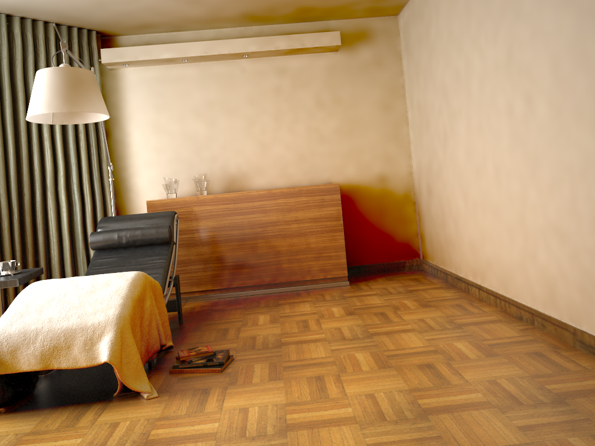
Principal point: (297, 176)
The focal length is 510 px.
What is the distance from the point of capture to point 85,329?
2.31m

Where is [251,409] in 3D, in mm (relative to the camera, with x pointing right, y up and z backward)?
(-189, -949, -2095)

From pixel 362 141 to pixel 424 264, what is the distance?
51.6 inches

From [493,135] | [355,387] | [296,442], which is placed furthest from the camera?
[493,135]

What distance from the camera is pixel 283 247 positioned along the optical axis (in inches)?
175

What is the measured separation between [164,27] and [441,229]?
120 inches

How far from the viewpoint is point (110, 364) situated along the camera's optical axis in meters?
2.85

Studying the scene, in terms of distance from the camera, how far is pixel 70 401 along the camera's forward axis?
2.36m

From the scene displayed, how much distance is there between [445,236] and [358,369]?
6.71ft

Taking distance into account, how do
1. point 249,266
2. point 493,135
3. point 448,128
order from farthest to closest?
point 249,266
point 448,128
point 493,135

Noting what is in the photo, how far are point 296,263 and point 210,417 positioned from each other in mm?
2430

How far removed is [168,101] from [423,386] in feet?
11.8

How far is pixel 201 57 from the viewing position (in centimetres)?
473

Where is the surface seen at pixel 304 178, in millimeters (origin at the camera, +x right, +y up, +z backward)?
(64, -17, -4914)

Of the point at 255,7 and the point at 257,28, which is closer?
the point at 255,7

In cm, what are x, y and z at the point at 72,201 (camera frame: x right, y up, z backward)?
(-193, -21, -439)

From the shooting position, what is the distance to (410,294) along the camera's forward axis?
392cm

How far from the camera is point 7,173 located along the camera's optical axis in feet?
13.3

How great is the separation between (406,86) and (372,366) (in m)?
3.14

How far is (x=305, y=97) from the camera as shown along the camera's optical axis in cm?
494

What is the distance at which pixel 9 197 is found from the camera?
4040 millimetres

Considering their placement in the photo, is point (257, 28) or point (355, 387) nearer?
point (355, 387)
